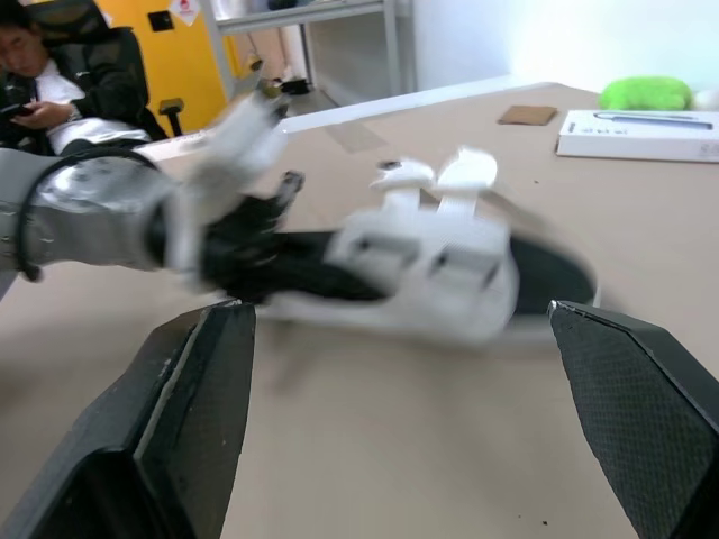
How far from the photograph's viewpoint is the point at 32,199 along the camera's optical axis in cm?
24.4

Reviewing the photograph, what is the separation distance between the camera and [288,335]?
294mm

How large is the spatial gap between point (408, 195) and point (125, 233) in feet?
0.620

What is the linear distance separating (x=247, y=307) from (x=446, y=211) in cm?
20.4

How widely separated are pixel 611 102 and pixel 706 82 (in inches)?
4.43

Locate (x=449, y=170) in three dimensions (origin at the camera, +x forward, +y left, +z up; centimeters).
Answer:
(34.3, -7.2, 8.1)

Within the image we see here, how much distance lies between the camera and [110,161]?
265 millimetres

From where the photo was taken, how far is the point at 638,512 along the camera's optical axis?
0.231 ft

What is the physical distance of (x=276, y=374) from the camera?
0.874 feet

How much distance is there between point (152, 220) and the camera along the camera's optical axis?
0.255 meters

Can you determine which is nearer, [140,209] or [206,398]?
[206,398]

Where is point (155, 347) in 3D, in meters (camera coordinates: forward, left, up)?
(0.070, 0.032, -0.012)

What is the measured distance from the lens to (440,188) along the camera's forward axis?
1.061 feet

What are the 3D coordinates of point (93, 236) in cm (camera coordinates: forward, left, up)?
(25.7, 15.6, 2.2)

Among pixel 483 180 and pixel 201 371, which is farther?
pixel 483 180

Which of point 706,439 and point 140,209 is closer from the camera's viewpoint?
point 706,439

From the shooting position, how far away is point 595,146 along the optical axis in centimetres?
50.9

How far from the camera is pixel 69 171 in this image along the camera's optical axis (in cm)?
25.4

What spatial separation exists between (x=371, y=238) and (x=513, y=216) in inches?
8.03

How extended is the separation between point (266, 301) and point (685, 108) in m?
0.631

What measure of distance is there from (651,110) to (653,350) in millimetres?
663
